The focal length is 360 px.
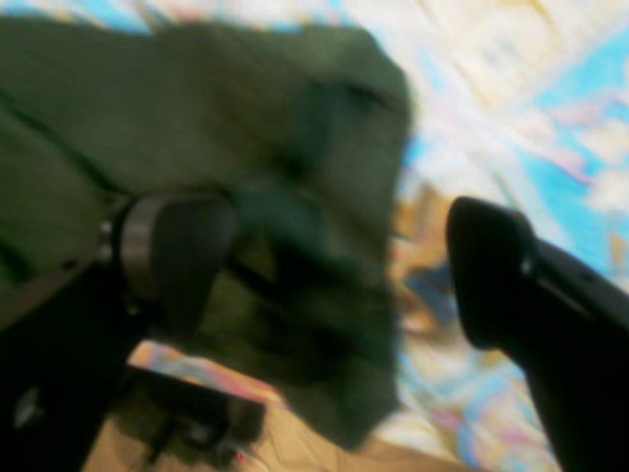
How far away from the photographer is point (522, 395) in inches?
6.33

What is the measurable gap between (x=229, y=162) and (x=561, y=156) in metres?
0.12

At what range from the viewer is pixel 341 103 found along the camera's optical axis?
0.409 feet

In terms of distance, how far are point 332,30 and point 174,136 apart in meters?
0.07

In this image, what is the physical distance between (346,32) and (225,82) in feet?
0.17

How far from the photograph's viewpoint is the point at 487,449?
6.84 inches

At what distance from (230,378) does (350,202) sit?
0.09 metres

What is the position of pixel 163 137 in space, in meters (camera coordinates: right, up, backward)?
(-0.056, 0.036, -0.135)

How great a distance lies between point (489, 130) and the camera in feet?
0.44

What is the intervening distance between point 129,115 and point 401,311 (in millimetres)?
137

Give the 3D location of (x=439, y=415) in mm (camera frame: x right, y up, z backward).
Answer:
(62, -89, -175)

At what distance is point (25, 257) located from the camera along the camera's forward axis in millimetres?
155

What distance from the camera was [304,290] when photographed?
0.14m

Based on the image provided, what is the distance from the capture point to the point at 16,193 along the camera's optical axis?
14.7cm

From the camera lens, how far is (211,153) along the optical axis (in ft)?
0.43

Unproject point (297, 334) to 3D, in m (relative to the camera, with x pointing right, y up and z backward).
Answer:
(-0.007, -0.040, -0.144)

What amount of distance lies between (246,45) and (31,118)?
0.286 ft

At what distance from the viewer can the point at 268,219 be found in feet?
0.43
